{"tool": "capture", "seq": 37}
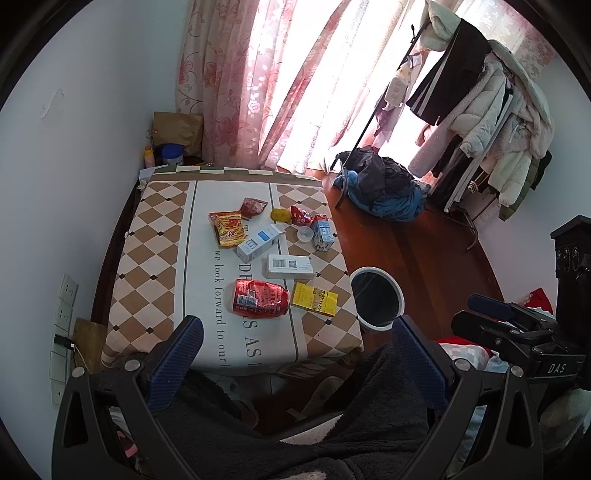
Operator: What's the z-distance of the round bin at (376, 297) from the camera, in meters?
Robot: 0.901 meters
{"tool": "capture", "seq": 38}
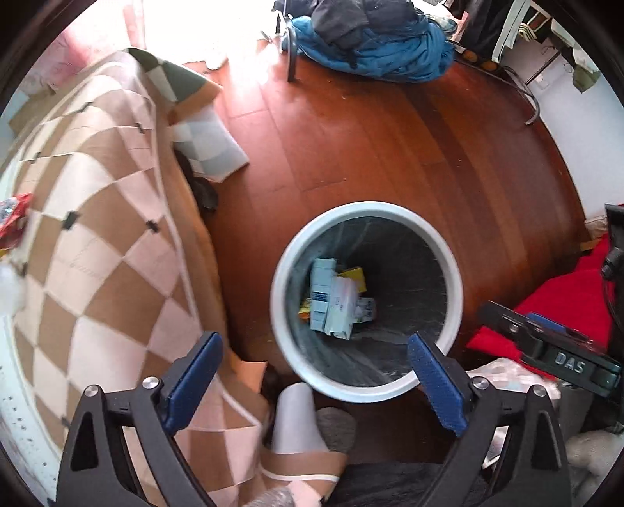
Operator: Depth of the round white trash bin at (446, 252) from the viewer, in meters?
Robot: 0.289 meters
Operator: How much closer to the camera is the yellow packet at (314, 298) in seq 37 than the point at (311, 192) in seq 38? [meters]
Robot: 0.075 meters
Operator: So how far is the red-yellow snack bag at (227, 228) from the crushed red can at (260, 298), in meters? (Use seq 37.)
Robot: 0.208 meters
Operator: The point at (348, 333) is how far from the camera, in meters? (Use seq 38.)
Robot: 0.430 meters
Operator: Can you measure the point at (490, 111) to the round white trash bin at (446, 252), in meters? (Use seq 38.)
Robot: 1.070 meters
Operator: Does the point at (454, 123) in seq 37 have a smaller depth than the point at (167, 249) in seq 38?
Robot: no
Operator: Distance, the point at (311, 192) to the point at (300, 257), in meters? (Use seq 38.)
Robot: 0.333 meters
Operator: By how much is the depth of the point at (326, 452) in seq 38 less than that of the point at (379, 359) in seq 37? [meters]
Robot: 0.260 meters
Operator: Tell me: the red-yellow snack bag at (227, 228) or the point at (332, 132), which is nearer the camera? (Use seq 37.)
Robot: the red-yellow snack bag at (227, 228)
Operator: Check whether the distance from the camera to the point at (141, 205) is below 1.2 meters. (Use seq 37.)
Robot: yes
